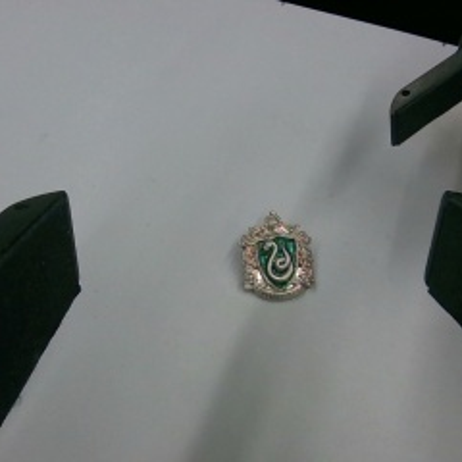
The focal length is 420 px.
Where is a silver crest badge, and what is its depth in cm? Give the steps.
Pixel: (276, 255)
Edge pixels: (273, 212), (281, 298)
Apparent span = sqrt((281 - 273)**2 + (298 - 212)**2) = 86 px
Real span ~ 4.0 cm
Depth = focal length * real span / apparent span = 420 * 4.0 / 86 = 19.5 cm
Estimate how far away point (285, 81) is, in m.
0.278
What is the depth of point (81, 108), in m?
0.257
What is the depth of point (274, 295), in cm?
18.7
